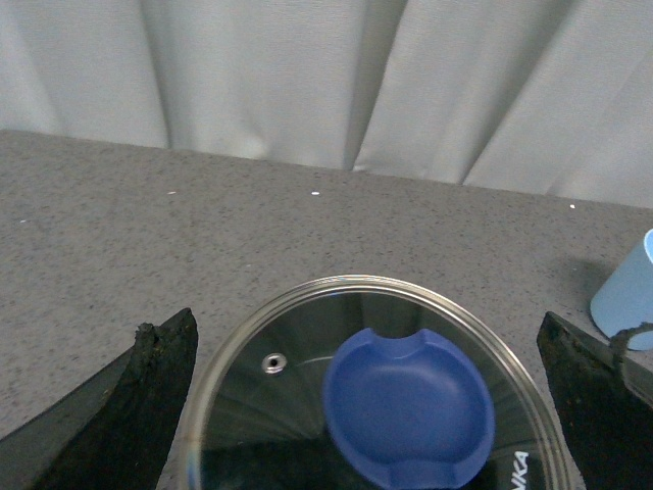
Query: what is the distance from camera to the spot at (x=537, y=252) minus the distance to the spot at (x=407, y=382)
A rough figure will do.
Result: 254 millimetres
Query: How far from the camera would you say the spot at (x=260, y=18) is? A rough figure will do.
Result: 328 millimetres
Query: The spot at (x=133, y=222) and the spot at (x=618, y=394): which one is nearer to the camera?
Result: The spot at (x=618, y=394)
